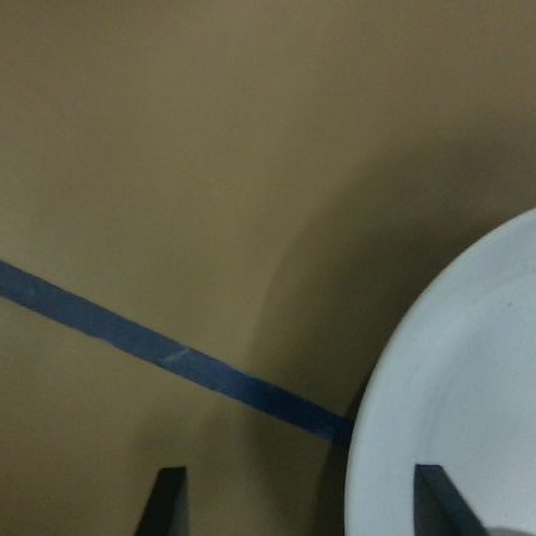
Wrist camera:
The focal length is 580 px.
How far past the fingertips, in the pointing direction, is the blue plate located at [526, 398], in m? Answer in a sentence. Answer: In the gripper's forward direction, the gap from the tips to the blue plate located at [526, 398] measures 0.064 metres.
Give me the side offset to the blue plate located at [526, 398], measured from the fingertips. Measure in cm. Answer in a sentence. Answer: The arm's lateral step to align the jaws with the blue plate located at [526, 398] is 9.2 centimetres to the right.
